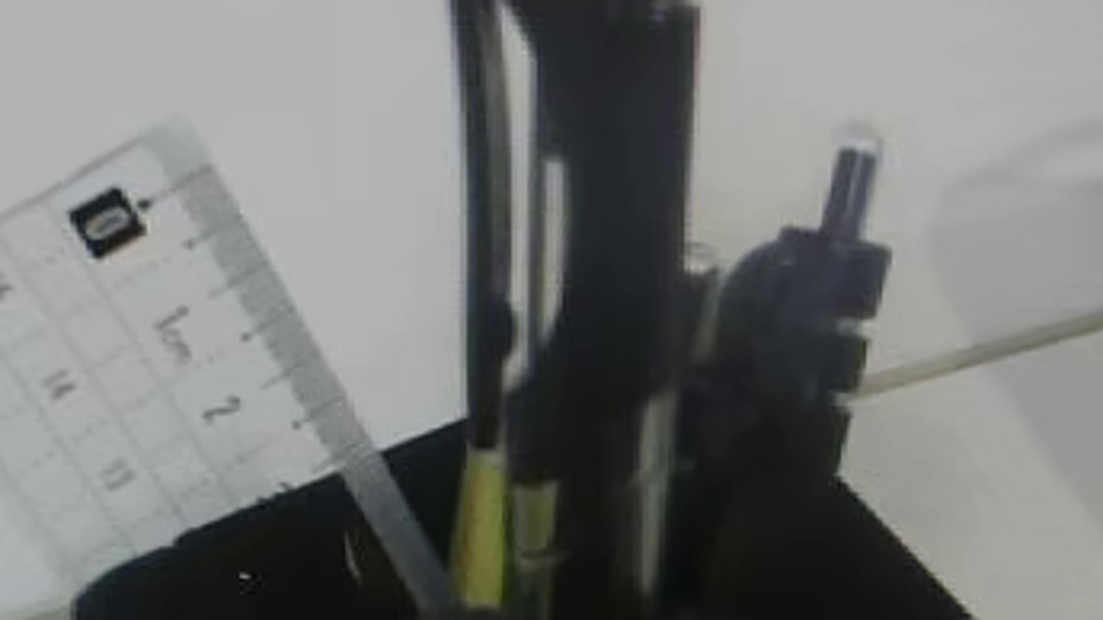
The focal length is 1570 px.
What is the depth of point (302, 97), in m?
0.353
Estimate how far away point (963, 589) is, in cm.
28.4
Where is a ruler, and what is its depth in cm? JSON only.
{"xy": [148, 372], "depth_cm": 13.6}
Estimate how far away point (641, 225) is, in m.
0.095
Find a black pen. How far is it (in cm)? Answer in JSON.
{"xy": [596, 212], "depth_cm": 9.4}
